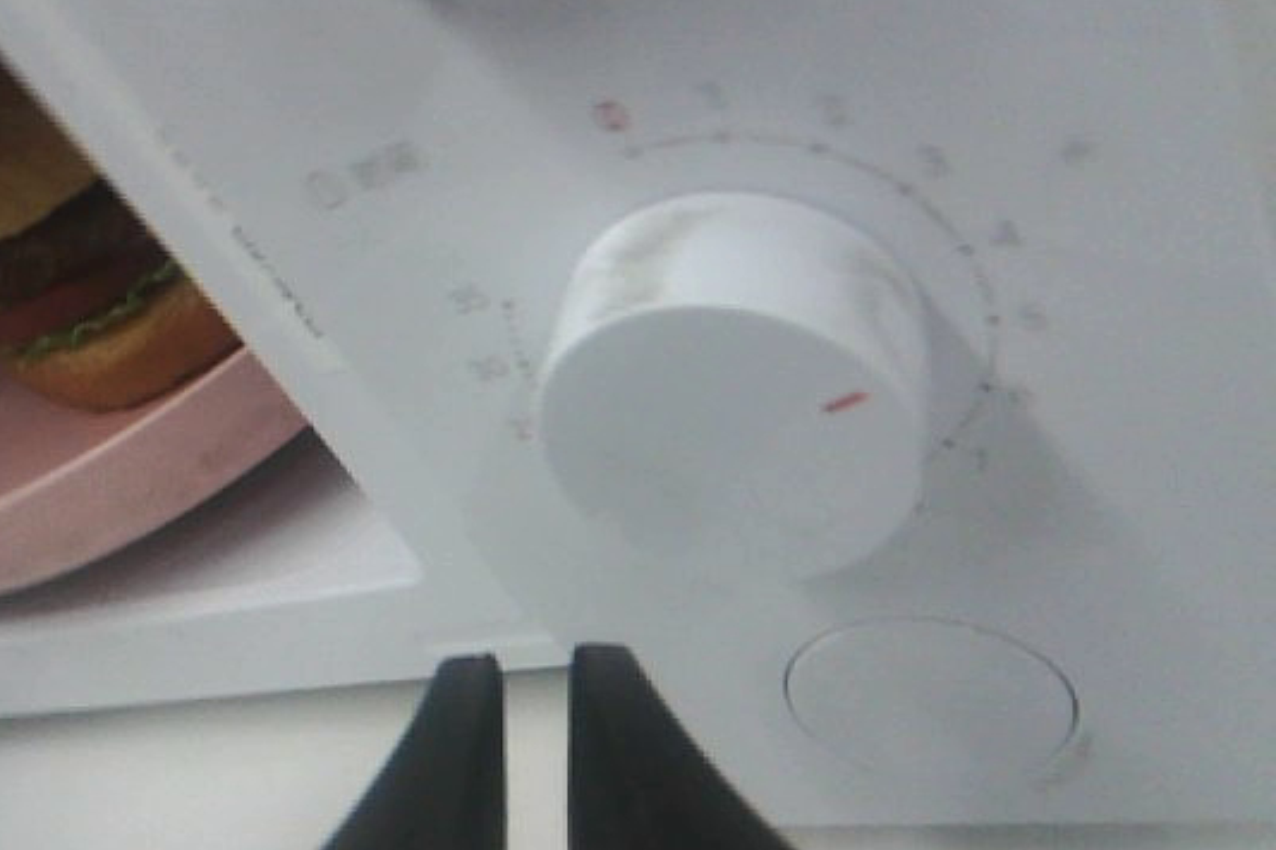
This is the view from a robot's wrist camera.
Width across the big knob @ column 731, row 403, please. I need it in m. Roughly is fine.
around 0.03 meters
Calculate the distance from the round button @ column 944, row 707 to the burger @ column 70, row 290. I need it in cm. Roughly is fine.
around 25 centimeters
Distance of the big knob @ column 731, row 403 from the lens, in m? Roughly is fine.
around 0.11 meters
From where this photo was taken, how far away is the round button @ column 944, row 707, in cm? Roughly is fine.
around 15 centimeters
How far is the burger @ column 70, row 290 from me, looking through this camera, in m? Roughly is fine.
around 0.32 meters
